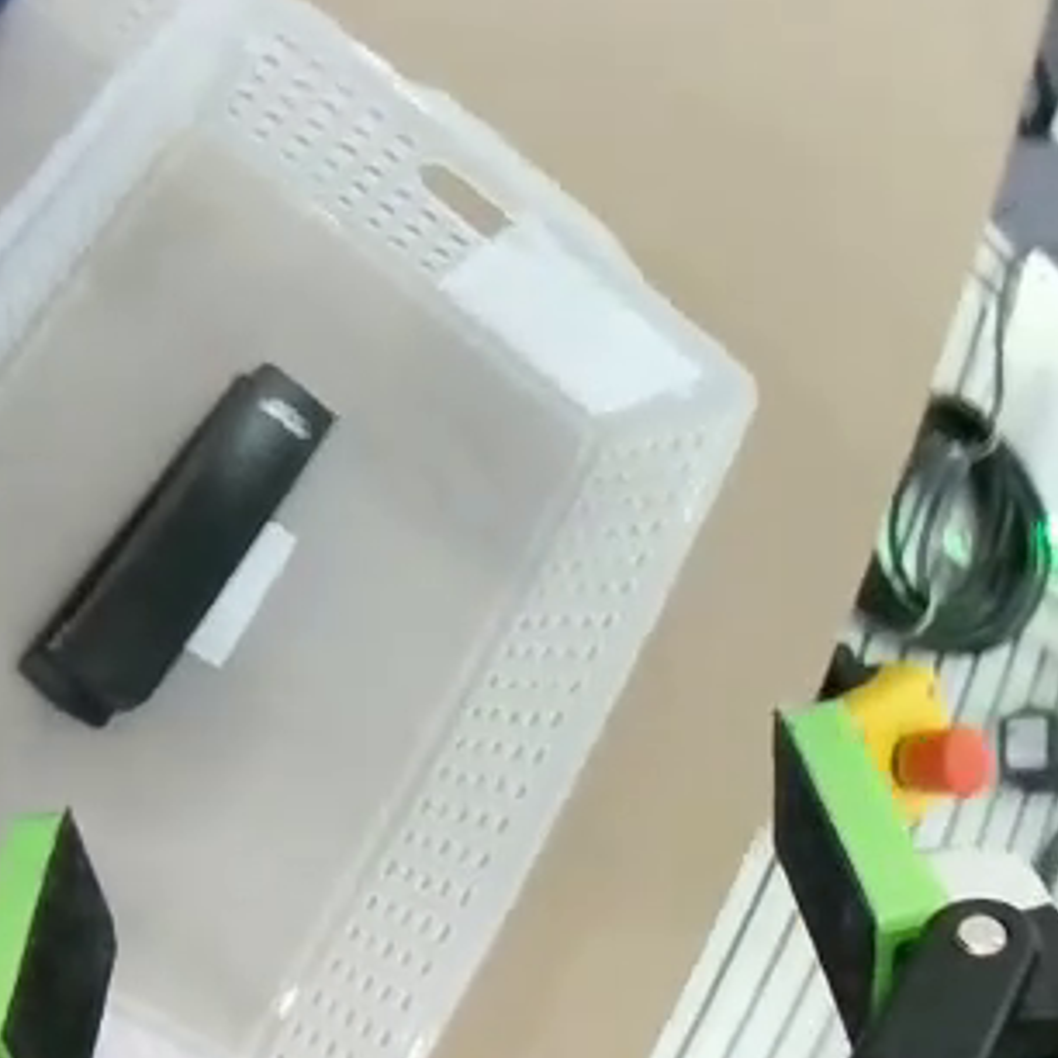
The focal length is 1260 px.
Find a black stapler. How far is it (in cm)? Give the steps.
Location: (174, 544)
Edge pixels: (134, 512), (228, 583)
Size in the image = sqrt((228 - 134)**2 + (583 - 512)**2) = 118 px
Real size ~ 3.3 cm
Depth = focal length * real size / size in the image = 1260 * 3.3 / 118 = 35.2 cm
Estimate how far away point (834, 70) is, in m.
0.558
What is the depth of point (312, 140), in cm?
40.4
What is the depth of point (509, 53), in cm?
48.1
